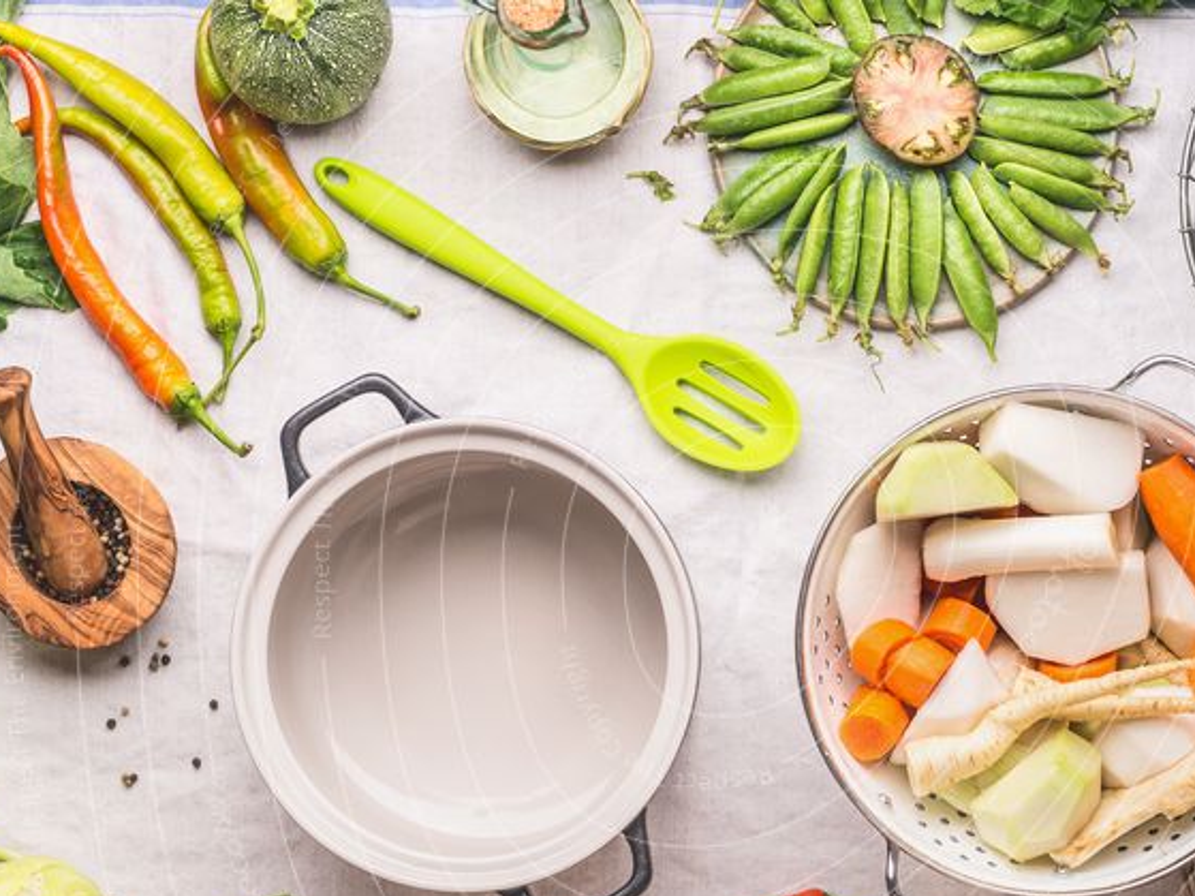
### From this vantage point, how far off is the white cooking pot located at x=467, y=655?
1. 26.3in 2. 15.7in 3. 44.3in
3.

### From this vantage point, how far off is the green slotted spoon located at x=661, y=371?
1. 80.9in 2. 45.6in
2.

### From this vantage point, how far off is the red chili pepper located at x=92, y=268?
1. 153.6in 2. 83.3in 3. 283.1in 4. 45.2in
4.

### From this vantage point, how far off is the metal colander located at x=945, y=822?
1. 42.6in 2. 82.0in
1.

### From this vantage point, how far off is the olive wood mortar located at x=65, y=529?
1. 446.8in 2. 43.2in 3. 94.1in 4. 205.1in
2.

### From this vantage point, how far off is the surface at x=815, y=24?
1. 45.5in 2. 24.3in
1.

